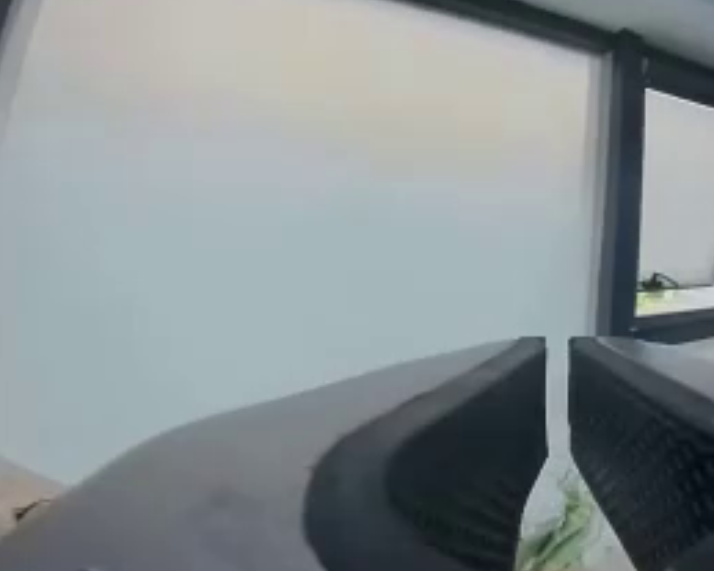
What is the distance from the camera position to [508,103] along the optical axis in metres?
0.94

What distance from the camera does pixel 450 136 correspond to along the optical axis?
3.110ft

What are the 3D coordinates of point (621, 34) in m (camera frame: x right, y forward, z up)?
(0.682, 0.824, 0.666)

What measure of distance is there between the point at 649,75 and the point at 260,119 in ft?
3.44

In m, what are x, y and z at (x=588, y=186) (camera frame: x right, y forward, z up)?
(0.606, 0.983, 0.243)

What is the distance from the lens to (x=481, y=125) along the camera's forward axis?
0.94 m

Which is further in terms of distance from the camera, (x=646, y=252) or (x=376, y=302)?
(x=646, y=252)

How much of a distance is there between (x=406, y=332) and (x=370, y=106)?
0.53 m

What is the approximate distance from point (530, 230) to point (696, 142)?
74.7 cm

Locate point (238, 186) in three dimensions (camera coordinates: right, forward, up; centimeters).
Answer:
(-26.1, 94.7, 19.9)

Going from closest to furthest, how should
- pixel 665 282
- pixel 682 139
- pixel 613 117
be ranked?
pixel 613 117 < pixel 682 139 < pixel 665 282

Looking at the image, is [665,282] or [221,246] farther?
[665,282]

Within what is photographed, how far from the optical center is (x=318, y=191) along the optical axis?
0.96 metres

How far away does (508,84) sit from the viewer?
926mm

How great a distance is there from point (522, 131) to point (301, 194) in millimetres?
559

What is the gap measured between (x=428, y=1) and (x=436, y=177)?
439 mm

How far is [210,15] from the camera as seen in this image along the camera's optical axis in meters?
0.88

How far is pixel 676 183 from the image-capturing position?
1.07m

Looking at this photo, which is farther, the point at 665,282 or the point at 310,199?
the point at 665,282

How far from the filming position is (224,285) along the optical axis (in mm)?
983

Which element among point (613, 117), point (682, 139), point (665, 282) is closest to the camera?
point (613, 117)

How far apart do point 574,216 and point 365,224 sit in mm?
547

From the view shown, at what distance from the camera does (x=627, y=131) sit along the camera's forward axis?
0.87 meters
